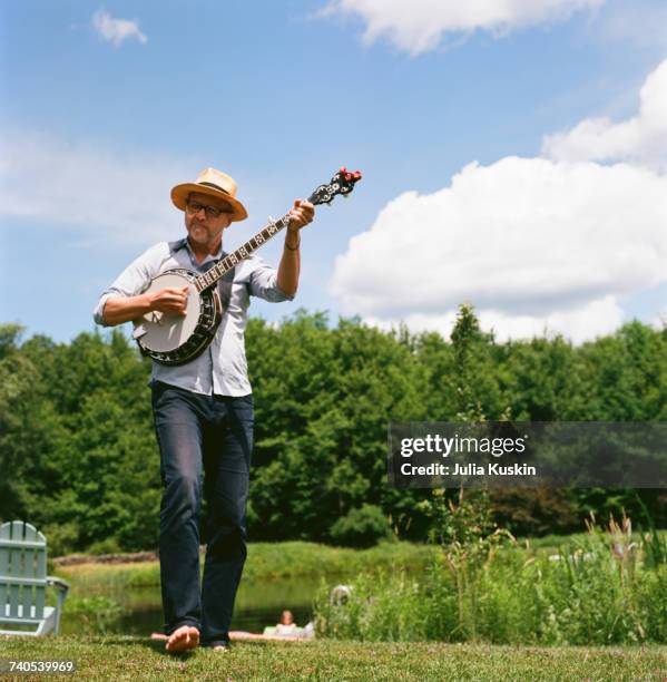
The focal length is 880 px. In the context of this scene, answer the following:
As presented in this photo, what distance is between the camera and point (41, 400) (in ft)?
153

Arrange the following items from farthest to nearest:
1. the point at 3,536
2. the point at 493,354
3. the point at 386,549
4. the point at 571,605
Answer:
the point at 493,354, the point at 386,549, the point at 3,536, the point at 571,605

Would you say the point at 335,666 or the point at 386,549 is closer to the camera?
the point at 335,666

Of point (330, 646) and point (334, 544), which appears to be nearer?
point (330, 646)

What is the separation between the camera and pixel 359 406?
47.4 meters

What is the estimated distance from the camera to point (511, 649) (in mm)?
5039

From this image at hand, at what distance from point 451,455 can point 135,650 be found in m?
5.01

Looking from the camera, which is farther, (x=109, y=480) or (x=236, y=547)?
(x=109, y=480)

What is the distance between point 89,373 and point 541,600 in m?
45.7

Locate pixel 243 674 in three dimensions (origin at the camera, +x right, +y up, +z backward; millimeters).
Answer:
(-376, -1391, -3660)

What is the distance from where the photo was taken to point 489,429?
30.1 feet

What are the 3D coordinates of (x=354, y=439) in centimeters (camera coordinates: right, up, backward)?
(115, -535, -4766)

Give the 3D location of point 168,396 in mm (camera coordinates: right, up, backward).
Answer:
(-827, -276, -4402)

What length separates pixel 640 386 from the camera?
47688 mm

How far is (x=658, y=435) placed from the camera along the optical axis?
4131 cm

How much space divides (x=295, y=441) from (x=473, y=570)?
39.7 metres

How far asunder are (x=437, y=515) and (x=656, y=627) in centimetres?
215

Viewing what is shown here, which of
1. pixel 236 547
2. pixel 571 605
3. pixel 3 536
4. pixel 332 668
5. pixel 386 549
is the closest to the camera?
pixel 332 668

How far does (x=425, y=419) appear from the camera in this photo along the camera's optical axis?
1836 inches

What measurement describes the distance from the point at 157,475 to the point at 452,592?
3755cm

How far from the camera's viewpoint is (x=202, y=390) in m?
4.44

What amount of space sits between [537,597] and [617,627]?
699 mm

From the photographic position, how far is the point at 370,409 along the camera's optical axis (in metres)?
47.3
